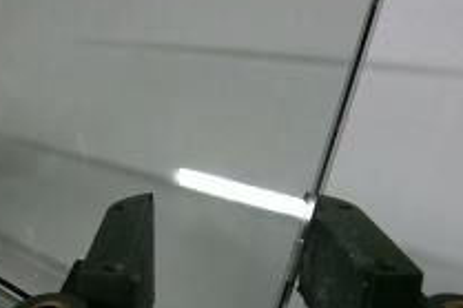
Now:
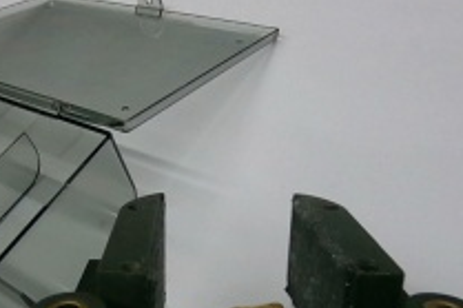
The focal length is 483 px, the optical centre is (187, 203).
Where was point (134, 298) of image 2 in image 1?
on the gripper
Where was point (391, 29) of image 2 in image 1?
out of view
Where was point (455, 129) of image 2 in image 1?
out of view
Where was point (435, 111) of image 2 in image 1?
out of view
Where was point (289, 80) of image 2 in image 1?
out of view
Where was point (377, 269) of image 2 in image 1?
on the gripper
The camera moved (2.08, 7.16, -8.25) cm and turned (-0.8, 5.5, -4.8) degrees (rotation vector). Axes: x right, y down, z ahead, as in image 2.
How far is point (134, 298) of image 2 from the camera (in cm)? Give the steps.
Match in image 1: it moves with the camera, so can't triangulate
Depth ≈ 7.3 cm
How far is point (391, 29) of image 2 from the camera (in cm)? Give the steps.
Match in image 1: out of view, so can't triangulate
Depth ≈ 24.1 cm
